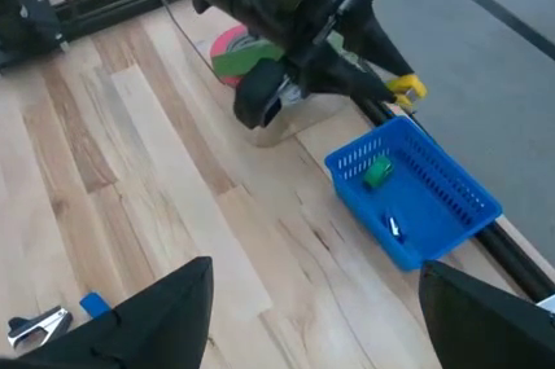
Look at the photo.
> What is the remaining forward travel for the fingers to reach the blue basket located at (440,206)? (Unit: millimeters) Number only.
349
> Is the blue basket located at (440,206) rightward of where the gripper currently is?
Yes
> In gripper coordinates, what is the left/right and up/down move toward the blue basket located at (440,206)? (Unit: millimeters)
right 172; down 114
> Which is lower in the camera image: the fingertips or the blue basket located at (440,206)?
The fingertips
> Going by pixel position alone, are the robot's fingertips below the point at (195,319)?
No
